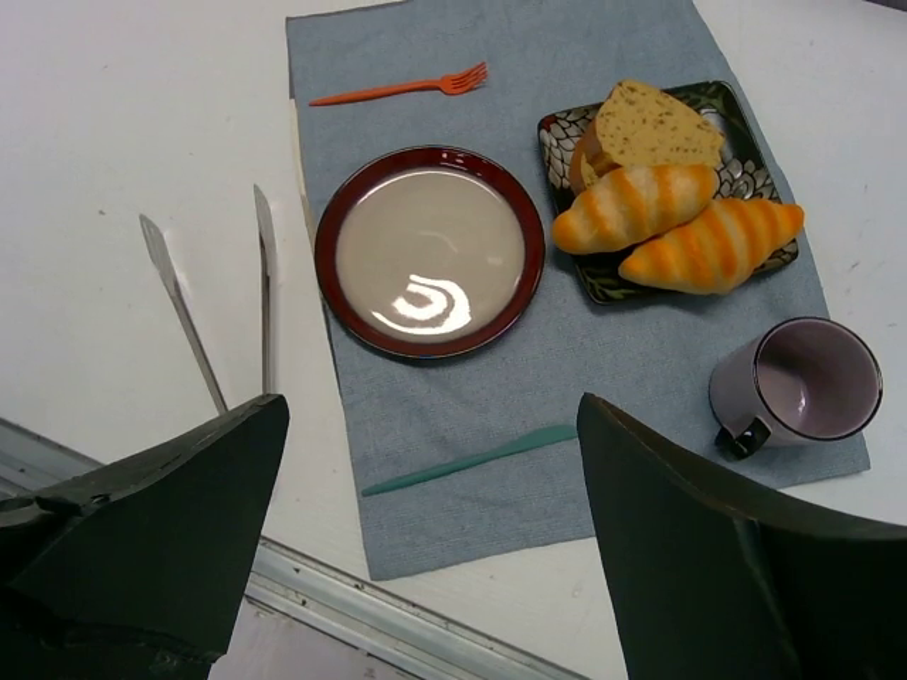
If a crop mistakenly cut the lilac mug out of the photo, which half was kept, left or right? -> left
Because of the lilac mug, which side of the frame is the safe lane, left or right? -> left
